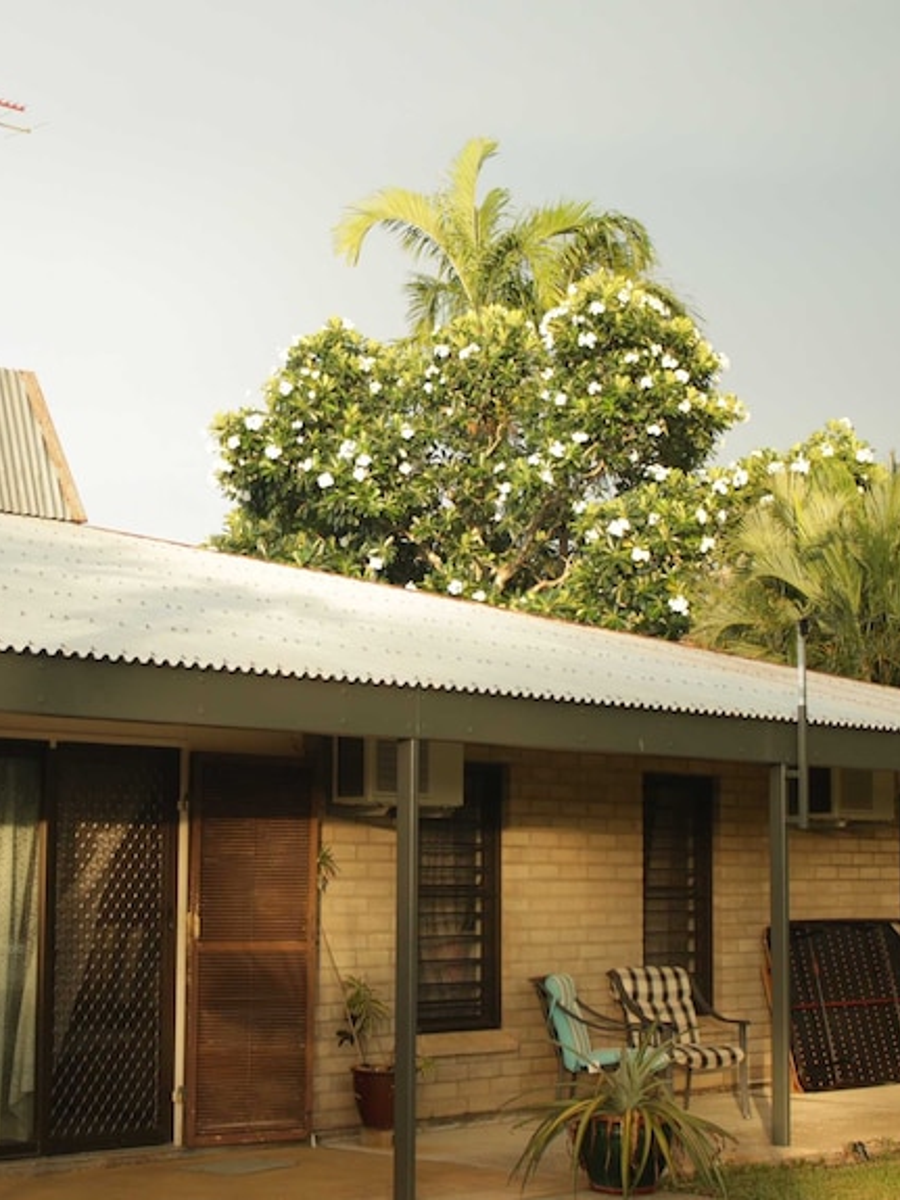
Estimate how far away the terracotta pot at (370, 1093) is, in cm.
1190.2
